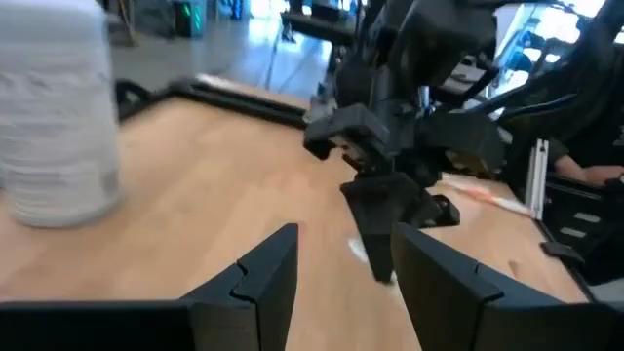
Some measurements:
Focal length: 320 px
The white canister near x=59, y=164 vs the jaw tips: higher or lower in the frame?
Higher.
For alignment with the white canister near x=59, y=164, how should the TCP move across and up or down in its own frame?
Left: 10 in, then down: 1 in.
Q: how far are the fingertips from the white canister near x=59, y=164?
Approximately 12 in.
